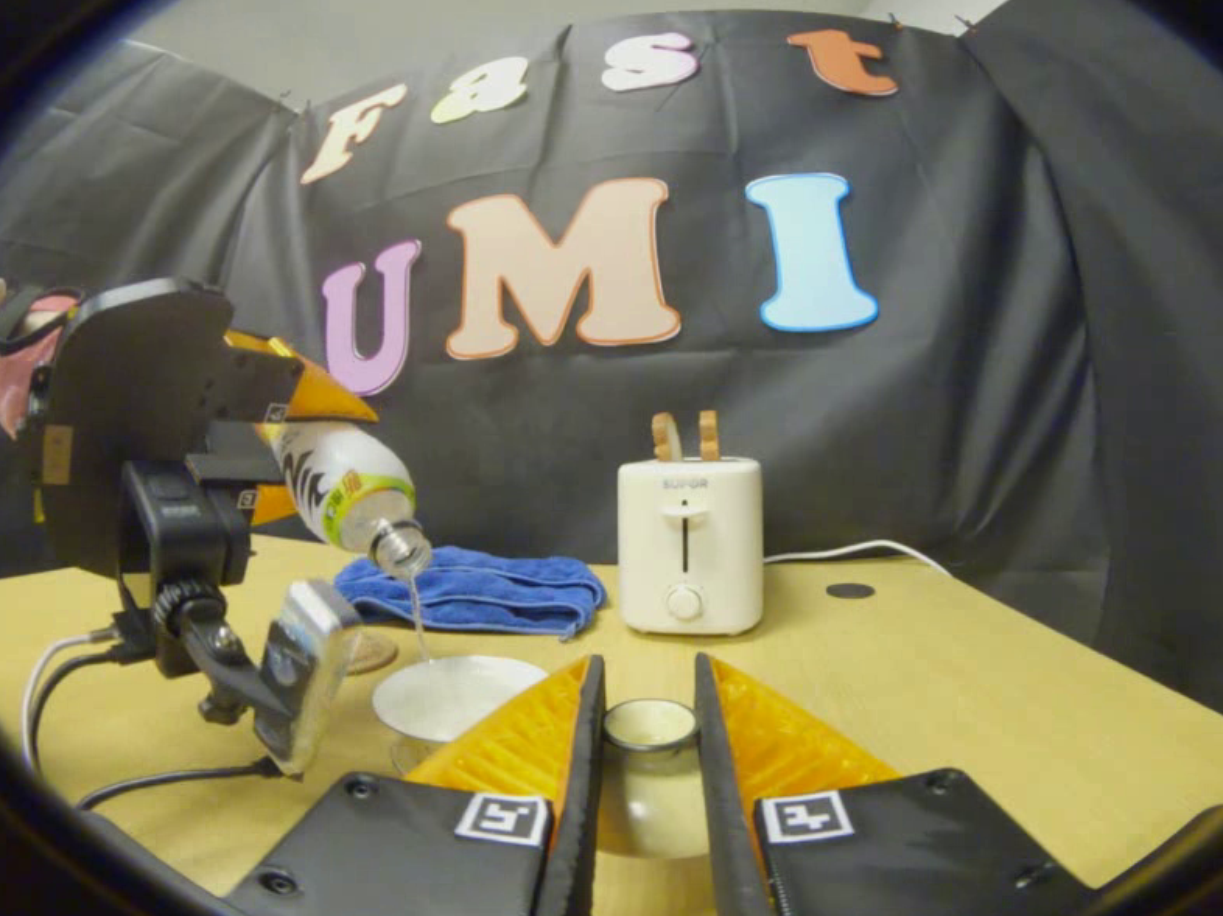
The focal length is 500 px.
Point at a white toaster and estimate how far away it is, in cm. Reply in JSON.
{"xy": [690, 543], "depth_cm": 42.5}
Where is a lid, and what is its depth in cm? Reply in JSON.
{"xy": [649, 775], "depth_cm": 10.2}
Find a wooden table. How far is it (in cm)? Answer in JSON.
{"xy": [996, 728], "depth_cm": 20.4}
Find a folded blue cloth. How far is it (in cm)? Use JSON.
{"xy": [475, 590], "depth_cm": 47.2}
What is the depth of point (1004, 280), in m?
0.59
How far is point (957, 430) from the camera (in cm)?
63.3
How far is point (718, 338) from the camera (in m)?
0.75
